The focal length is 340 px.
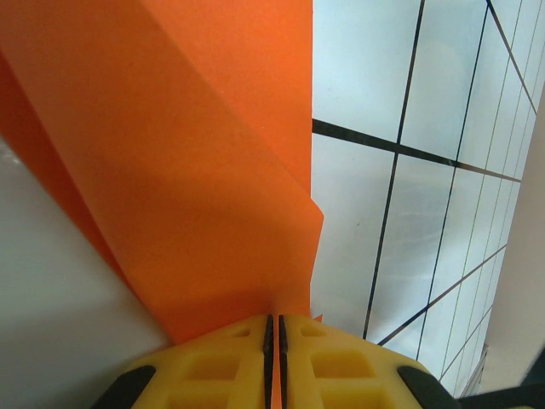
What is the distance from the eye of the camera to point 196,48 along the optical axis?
0.063m

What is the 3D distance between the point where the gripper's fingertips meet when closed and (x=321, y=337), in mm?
22

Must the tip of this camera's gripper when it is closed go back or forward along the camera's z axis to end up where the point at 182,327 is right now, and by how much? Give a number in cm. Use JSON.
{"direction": "back", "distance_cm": 2.1}

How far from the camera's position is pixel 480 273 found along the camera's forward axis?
0.385m

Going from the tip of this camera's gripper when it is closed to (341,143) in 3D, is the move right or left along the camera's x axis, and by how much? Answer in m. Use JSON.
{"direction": "right", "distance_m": 0.022}

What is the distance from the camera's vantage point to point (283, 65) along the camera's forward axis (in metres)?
0.081

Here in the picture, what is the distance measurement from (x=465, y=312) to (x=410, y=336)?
7.21 inches

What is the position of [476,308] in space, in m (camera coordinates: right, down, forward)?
(0.256, 0.126, 0.415)

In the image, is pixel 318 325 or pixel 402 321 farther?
pixel 402 321

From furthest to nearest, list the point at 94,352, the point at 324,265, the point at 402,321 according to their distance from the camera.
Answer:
1. the point at 402,321
2. the point at 324,265
3. the point at 94,352

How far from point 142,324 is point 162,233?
20 mm

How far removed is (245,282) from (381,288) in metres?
0.102

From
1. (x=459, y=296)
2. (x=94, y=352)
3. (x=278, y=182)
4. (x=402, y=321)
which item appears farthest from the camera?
(x=459, y=296)

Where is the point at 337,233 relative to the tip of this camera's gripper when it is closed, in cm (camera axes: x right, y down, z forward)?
(2.3, -2.4, 2.7)

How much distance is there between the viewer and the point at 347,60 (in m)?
0.105

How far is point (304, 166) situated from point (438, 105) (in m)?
0.119

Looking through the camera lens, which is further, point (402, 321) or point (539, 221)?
point (539, 221)

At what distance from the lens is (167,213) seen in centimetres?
6.4

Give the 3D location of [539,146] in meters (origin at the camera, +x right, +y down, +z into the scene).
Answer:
(0.427, -0.096, 0.530)

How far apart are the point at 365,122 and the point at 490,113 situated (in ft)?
0.688

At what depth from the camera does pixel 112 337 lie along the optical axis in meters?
0.064

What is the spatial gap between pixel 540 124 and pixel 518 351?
0.387 m

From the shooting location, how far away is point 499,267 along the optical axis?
1.682 feet

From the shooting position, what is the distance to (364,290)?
0.486ft

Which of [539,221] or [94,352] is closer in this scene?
[94,352]

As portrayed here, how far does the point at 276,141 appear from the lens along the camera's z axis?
8.4 centimetres

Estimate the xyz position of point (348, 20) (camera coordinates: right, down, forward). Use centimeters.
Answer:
(2.4, -5.6, 10.1)
